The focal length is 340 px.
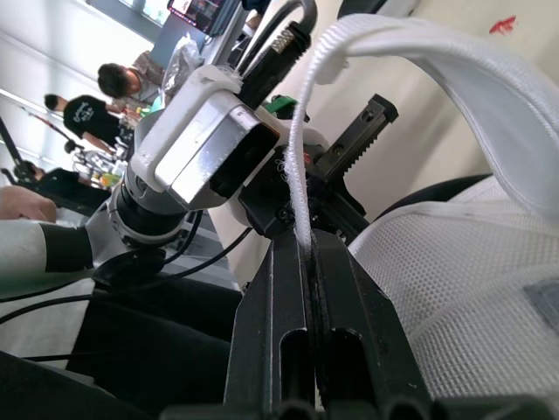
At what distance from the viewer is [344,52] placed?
77 mm

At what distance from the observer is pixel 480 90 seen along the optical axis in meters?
0.083

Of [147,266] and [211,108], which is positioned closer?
[211,108]

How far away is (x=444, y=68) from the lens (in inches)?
3.26

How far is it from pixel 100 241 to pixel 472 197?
29.2 centimetres

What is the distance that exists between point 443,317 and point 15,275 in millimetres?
303

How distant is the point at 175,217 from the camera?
0.286m

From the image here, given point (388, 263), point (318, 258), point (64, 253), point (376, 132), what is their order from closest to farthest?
point (318, 258)
point (388, 263)
point (376, 132)
point (64, 253)

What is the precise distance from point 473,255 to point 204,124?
102 millimetres

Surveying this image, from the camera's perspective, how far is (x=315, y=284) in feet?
0.243

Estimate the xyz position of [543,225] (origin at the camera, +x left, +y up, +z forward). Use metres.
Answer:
(-0.072, -0.003, 0.091)

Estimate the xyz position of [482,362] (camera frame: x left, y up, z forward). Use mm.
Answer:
(-48, -35, 80)

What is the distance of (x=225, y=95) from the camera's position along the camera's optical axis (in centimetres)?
13.4

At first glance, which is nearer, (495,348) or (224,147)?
(495,348)

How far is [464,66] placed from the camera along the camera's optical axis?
0.257 ft

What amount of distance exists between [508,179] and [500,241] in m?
0.018

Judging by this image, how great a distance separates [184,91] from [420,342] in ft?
0.391

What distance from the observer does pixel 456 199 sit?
13.5 cm

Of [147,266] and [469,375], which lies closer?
[469,375]

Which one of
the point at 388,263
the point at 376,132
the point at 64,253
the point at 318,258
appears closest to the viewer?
the point at 318,258

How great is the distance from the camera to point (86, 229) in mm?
311

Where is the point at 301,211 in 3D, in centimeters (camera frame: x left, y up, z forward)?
(-0.6, 0.1, 8.7)
